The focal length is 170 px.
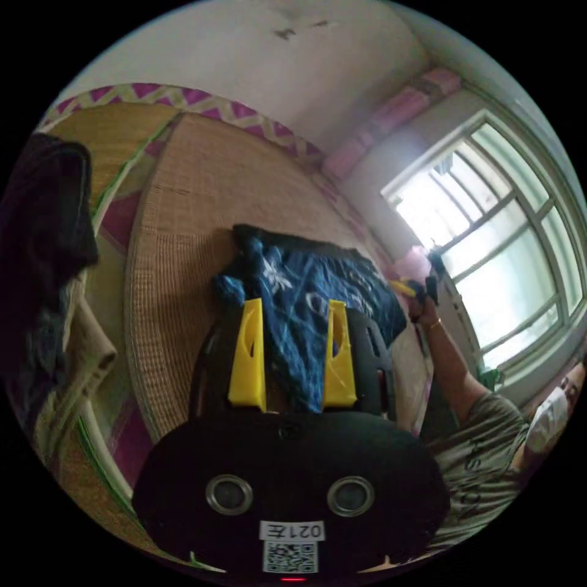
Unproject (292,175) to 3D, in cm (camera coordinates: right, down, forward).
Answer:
(-1.9, -83.2, 97.9)

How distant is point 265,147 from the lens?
1.05 metres

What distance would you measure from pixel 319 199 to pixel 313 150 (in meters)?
1.21

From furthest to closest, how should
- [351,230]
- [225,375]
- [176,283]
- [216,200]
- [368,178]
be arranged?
[368,178] > [351,230] > [216,200] > [176,283] > [225,375]

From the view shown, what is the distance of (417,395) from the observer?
58.0cm

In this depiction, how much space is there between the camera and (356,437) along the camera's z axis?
0.04 meters

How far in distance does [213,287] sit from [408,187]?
2121mm

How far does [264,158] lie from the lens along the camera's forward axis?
2.844 ft

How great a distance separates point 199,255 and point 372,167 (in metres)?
2.07

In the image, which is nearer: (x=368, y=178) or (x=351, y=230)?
(x=351, y=230)

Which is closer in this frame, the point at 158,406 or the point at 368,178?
the point at 158,406

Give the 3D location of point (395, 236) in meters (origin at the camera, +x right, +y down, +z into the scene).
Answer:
(1.027, -0.645, 1.516)

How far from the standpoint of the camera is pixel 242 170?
0.60 meters

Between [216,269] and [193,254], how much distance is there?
0.184ft

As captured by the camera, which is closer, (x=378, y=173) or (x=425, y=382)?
(x=425, y=382)

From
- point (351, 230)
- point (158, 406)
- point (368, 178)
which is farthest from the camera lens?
point (368, 178)

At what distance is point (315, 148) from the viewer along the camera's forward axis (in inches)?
60.59

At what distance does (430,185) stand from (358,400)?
7.369 ft

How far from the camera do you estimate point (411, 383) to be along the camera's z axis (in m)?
0.59

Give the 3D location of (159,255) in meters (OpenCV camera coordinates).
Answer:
(-0.240, -0.077, 0.241)

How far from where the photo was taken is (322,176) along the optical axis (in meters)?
1.62

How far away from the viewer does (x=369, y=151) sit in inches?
54.74

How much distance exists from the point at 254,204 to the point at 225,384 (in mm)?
580
